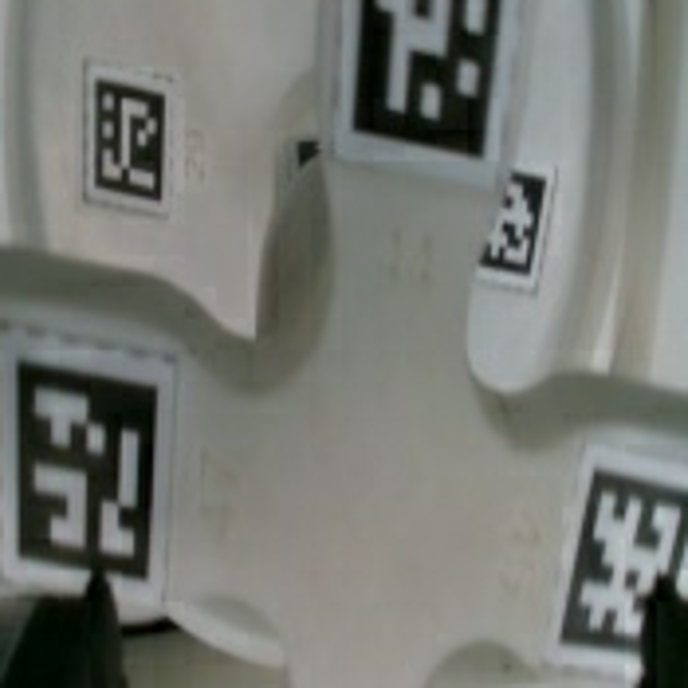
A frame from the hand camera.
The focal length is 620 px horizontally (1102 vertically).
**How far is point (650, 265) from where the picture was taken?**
7.7 in

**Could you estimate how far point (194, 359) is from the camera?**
3.8 in

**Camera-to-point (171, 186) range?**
7.8 in

